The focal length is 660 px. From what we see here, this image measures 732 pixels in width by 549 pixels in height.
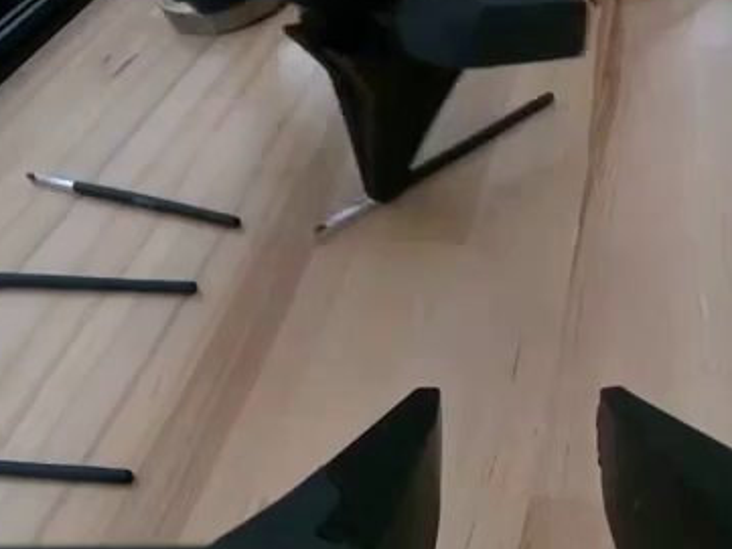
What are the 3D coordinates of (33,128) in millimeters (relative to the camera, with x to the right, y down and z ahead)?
(-194, -86, 423)

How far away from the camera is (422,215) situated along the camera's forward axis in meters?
0.295

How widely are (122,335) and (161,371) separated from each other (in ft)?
0.102

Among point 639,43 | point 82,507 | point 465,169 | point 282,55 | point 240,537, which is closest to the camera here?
point 240,537

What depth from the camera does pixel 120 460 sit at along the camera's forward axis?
248mm

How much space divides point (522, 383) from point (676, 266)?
8.0 cm

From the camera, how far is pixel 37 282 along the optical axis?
0.323 metres

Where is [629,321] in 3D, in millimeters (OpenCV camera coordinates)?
(98, 17, 233)

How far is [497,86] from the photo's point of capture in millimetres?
349

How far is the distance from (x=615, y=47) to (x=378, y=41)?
0.527 feet

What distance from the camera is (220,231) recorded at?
32.1cm

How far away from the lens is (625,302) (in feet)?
0.782

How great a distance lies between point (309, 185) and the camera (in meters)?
0.328

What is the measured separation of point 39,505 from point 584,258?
0.221 metres

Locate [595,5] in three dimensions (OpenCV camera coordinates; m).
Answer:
(0.137, -0.161, 0.383)

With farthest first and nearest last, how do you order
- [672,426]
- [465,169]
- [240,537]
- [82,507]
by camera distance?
[465,169] → [82,507] → [672,426] → [240,537]

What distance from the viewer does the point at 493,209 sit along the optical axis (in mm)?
288

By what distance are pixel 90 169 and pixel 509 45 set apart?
26.6 cm

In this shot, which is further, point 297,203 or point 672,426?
point 297,203

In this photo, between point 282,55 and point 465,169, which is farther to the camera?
point 282,55

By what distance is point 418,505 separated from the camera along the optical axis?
0.080 m

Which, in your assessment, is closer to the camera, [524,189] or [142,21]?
[524,189]

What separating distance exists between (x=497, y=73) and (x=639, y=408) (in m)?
0.296
